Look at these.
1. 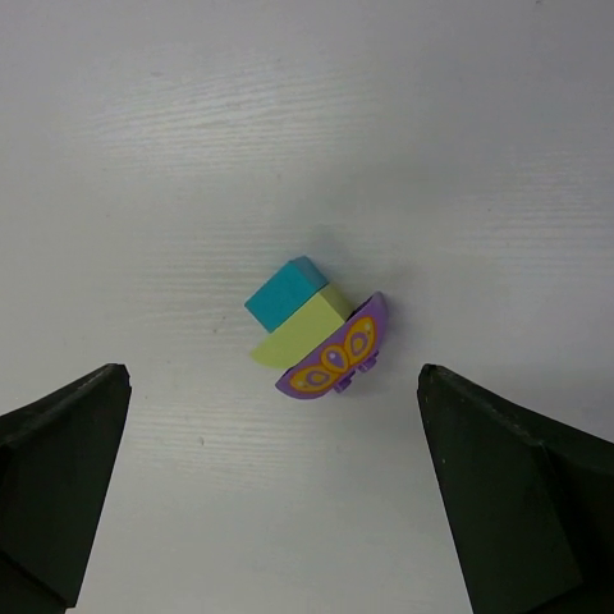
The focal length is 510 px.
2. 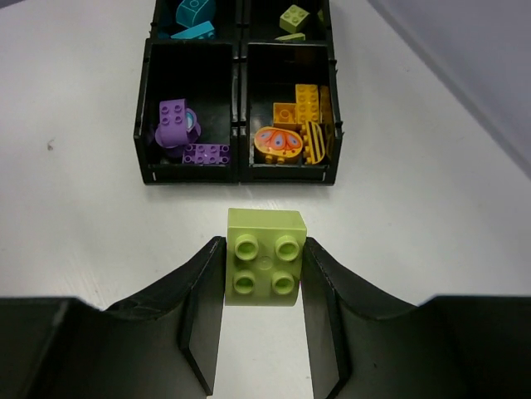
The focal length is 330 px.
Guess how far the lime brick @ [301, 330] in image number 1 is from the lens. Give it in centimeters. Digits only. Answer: 23.4
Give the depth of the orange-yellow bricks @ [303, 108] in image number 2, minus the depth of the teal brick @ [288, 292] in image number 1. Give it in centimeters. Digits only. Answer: 21.6
